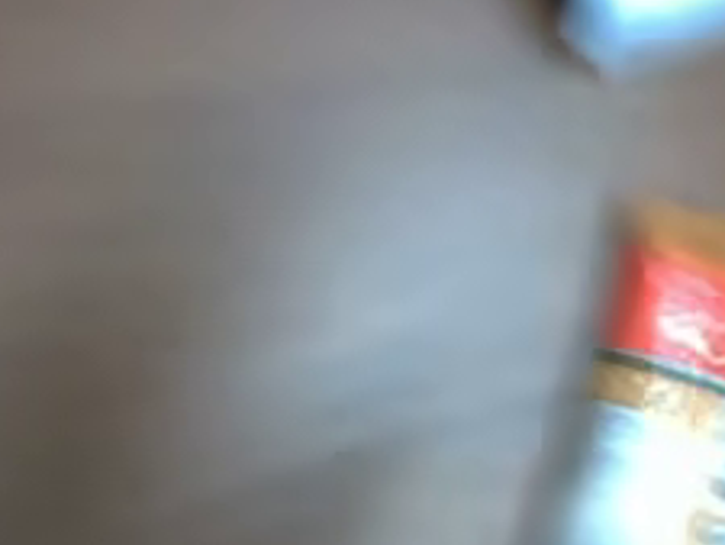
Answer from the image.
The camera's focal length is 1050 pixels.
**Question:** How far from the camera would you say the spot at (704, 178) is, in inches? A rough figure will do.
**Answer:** 17 in

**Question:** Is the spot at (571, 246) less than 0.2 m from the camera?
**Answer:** No

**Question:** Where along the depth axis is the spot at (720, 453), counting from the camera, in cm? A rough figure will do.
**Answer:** 38 cm

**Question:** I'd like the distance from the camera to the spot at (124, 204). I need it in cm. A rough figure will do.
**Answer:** 41 cm

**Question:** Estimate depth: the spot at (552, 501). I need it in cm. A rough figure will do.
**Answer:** 41 cm

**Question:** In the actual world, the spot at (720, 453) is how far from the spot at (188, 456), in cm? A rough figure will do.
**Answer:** 20 cm

